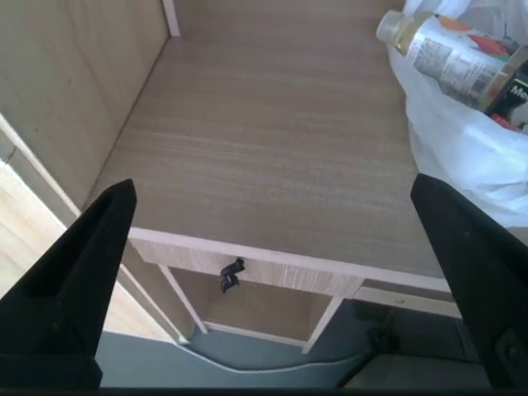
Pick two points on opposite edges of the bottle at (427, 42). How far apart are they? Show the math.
Real size ≈ 13.9 cm
Endpoints: (382, 19), (495, 76)
Size in pixels = √((495 − 382)² + (76 − 19)²) = 127 px
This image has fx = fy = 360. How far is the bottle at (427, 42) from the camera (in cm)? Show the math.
Depth = focal length × real size / size in pixels = 360 × 13.9 / 127 = 39.4 cm
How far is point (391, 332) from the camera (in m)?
0.888
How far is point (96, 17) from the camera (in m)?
0.332
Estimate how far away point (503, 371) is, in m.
0.086
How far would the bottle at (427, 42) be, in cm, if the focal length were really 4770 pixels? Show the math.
Depth = focal length × real size / size in pixels = 4770 × 13.9 / 127 = 522.1 cm
